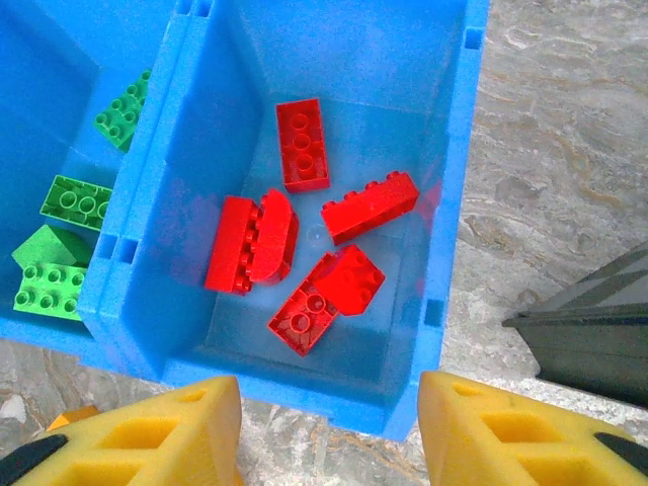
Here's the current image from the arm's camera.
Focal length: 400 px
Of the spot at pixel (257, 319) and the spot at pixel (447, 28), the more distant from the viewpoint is the spot at pixel (257, 319).
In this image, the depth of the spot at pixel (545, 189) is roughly 11.3in.
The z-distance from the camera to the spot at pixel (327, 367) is 10.6in.
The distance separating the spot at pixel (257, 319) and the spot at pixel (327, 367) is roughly 2.3in.
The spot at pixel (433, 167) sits 8.5in from the camera.
